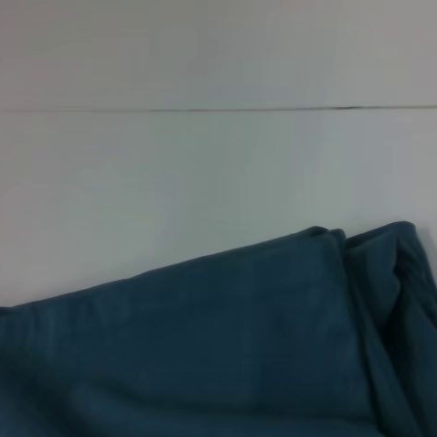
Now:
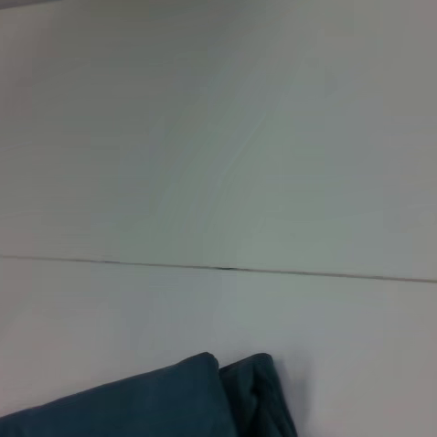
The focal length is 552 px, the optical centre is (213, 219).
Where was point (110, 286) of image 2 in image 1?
[196, 146]
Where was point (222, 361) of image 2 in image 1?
[345, 233]
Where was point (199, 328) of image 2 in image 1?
[312, 194]
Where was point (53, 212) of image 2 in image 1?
[122, 62]
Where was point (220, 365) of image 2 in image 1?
[342, 237]
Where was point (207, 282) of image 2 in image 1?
[318, 137]
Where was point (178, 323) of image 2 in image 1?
[284, 188]
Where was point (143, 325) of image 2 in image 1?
[240, 192]
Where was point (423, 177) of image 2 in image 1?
out of view
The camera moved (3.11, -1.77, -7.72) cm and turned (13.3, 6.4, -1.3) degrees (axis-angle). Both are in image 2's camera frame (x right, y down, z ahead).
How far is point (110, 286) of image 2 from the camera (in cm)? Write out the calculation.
Match in image 1: (196, 146)
Lens distortion: small
Corrected for the turn = (196, 146) rotated by (-13.3, -6.4, 1.3) degrees = (134, 274)
Parallax in x = 134 - 110 = 24 px
Pixels from centre = 134 - 213 = -79 px
Depth = (focal length * move right - pixels from centre * move ahead) / parallax = (552 * 3.11 - (-79) * (-7.72)) / 24 = (1716.72 - 609.88) / 24 = 1106.84 / 24 = 46.1 cm
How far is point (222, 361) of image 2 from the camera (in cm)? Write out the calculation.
Match in image 1: (345, 233)
Lens distortion: small
Corrected for the turn = (345, 233) rotated by (-13.3, -6.4, 1.3) degrees = (283, 365)
Parallax in x = 283 - 222 = 61 px
Pixels from centre = 283 - 213 = 70 px
Depth = (focal length * move right - pixels from centre * move ahead) / parallax = (552 * 3.11 - 70 * (-7.72)) / 61 = (1716.72 - (-540.4)) / 61 = 2257.12 / 61 = 37.0 cm
